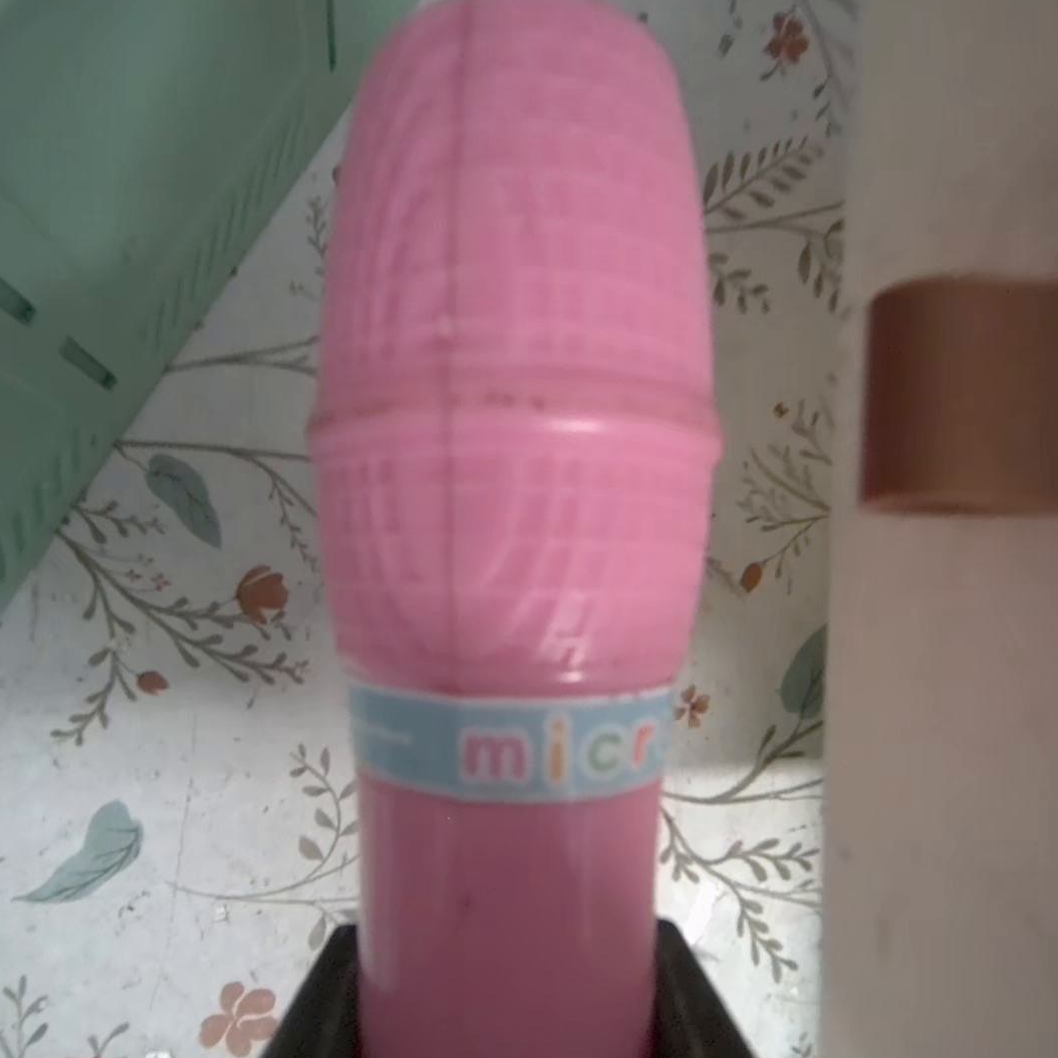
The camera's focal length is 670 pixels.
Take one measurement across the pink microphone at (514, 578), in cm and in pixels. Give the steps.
Physical size ≈ 3.7 cm
Opposite edges: (328, 578), (699, 578)
Apparent size = 699 − 328 = 371 px
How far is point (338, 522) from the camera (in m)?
0.067
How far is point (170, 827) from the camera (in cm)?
15.4
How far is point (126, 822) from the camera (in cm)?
15.2
